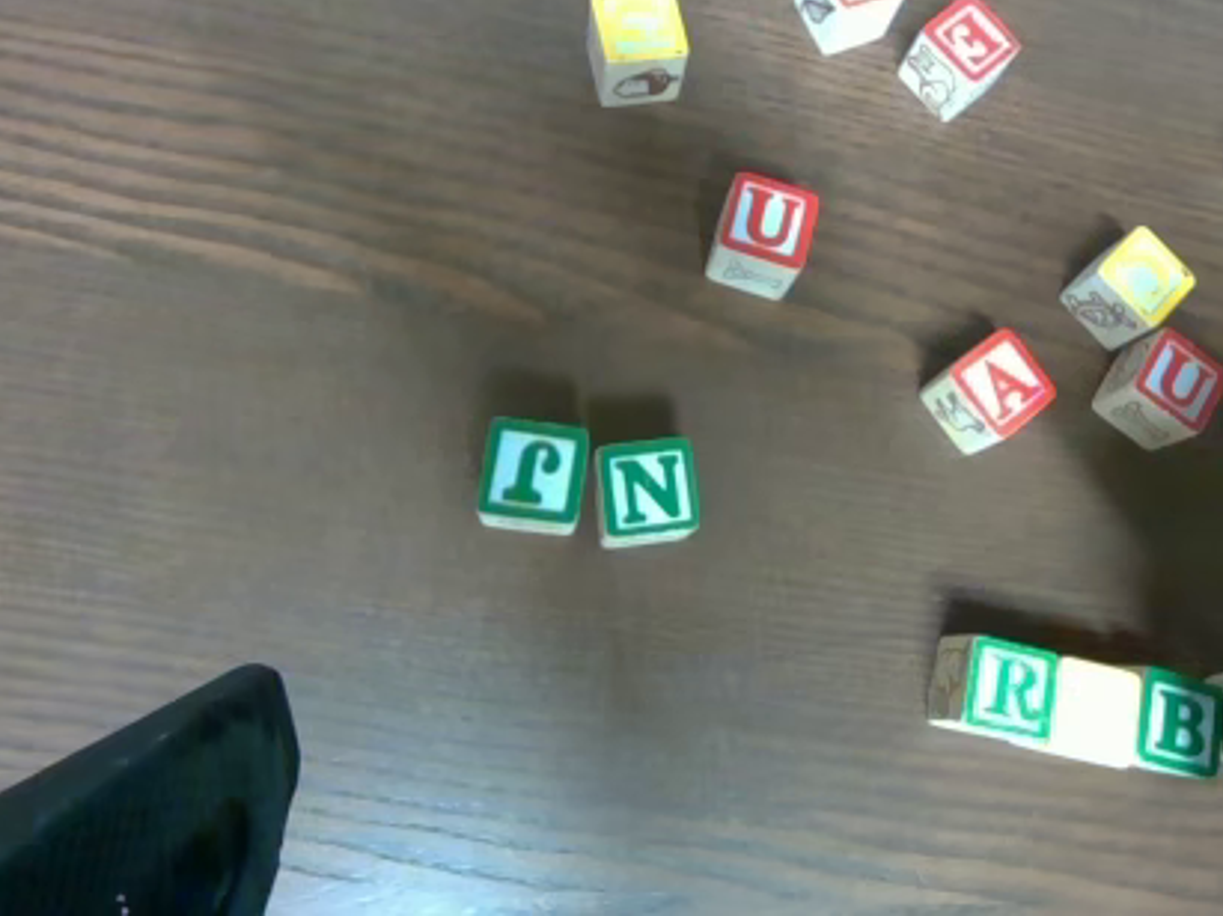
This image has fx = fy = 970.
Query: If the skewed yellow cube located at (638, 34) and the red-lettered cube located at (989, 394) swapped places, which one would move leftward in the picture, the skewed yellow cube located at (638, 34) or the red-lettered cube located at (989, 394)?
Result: The red-lettered cube
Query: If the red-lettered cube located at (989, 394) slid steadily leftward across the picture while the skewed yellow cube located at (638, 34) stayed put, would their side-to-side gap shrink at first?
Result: Yes
